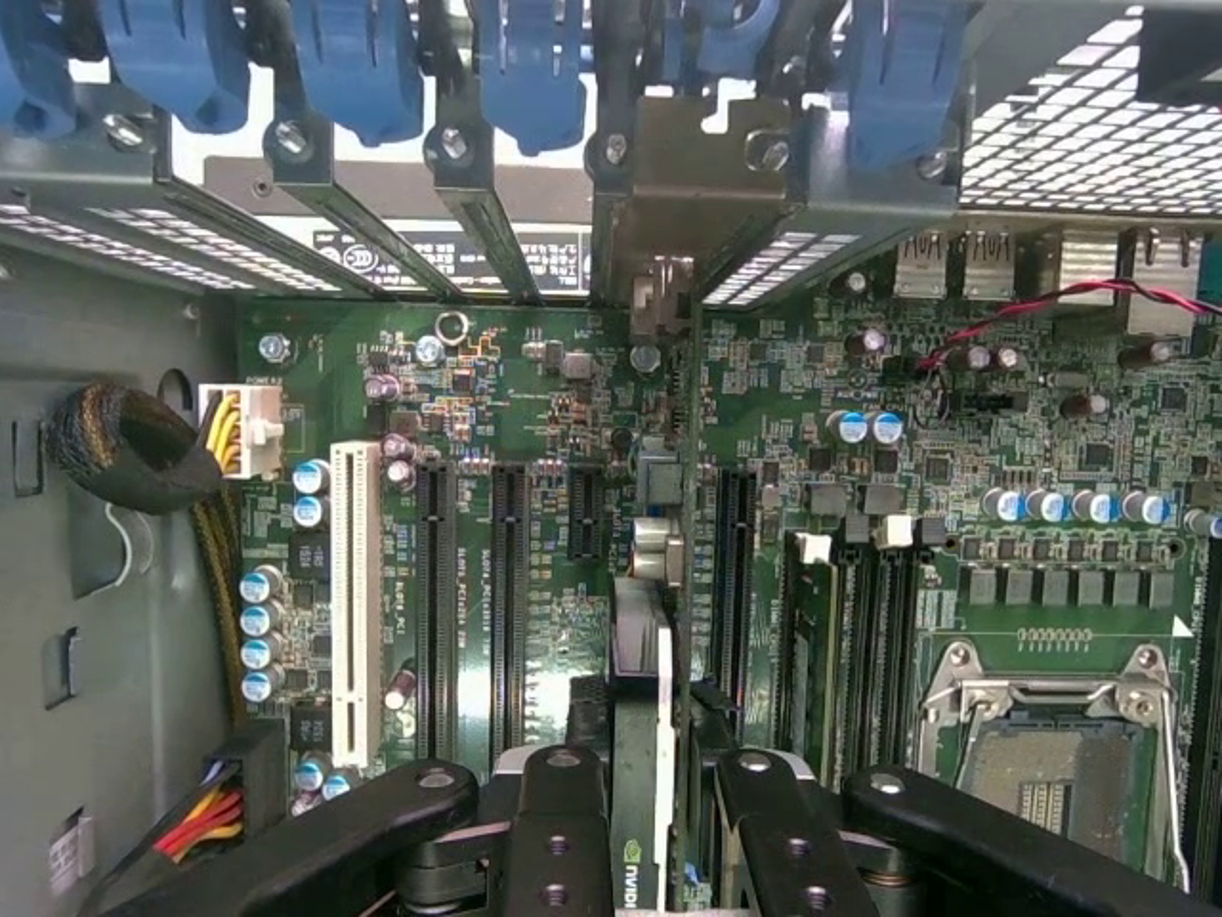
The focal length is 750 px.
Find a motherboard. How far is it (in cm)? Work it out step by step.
Pixel: (944, 558)
Edges: (243, 521), (1206, 598)
Size in pixels = √((1206 − 243)² + (598 − 521)²) = 966 px
Real size ≈ 27.4 cm
Depth = focal length × real size / size in pixels = 750 × 27.4 / 966 = 21.3 cm
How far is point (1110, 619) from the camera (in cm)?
21.5
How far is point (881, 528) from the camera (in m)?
0.196
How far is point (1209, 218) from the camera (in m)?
0.171
